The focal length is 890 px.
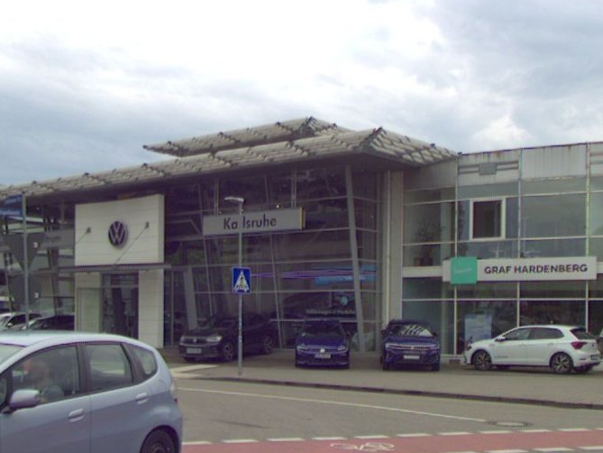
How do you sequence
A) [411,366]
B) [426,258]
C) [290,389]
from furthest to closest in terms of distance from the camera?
[426,258] → [411,366] → [290,389]

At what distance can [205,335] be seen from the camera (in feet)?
102

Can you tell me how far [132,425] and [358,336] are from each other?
26.0 meters

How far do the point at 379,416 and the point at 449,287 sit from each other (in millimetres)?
18984

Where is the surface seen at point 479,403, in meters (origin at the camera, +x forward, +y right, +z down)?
(18.97, 3.67, 3.57)

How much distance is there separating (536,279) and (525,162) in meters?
3.83

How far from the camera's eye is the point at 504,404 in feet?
62.1

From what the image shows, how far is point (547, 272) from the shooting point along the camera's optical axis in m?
31.3

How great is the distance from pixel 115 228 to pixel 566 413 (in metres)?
24.3

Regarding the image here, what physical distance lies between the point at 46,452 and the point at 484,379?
19408 mm

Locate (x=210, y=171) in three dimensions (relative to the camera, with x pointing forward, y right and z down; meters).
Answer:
(34.84, -3.57, -2.05)

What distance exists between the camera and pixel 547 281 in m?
32.6

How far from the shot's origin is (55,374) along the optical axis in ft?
28.4

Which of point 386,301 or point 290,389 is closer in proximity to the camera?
point 290,389

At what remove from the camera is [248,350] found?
3253 centimetres

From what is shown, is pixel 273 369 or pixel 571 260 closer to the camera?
pixel 273 369

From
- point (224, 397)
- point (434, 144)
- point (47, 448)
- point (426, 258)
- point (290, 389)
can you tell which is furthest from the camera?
point (426, 258)

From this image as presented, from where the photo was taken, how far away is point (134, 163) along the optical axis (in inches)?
1377

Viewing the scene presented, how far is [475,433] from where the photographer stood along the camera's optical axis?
43.8 ft

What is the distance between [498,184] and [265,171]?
8505 mm

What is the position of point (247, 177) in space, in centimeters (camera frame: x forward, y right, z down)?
(3841, -237, -199)

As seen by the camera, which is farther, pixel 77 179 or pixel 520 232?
pixel 77 179

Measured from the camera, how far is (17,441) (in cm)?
677
